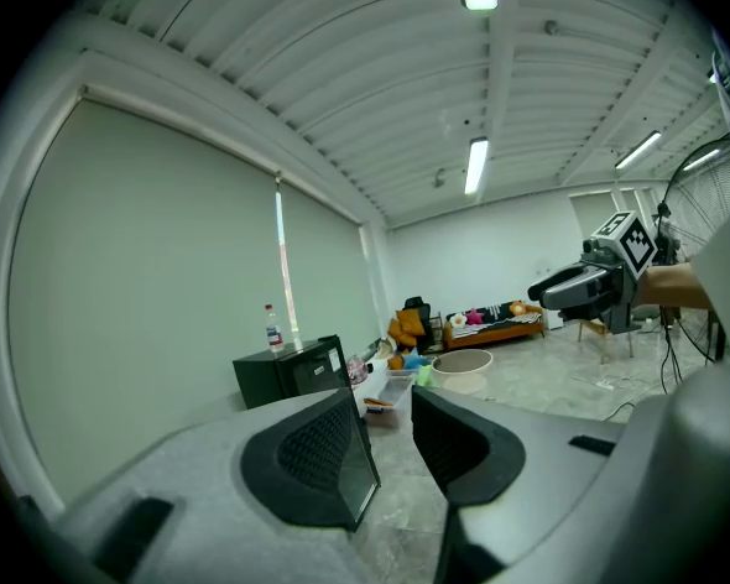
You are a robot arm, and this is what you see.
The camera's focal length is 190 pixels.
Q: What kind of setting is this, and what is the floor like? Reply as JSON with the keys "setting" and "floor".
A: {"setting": "indoor room", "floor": "shiny grey tiles"}
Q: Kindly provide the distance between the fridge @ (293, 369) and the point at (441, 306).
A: 3.45 m.
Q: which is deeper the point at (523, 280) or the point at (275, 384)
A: The point at (523, 280).
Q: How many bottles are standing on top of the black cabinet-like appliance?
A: Just one bottle.
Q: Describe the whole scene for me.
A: A gripper's two dark-padded jaws are open in the foreground of a bright room with a white beamed ceiling and pale blinds along the left side. Past them are a small black appliance, a clear plastic bin, a round pale tub and a sofa with cushions against the far wall. On the right, someone's arm is next to another gripper device that has black-and-white square markers on it.
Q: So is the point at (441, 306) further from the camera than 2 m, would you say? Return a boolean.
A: True
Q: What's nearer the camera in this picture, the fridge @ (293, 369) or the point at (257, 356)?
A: The fridge @ (293, 369).
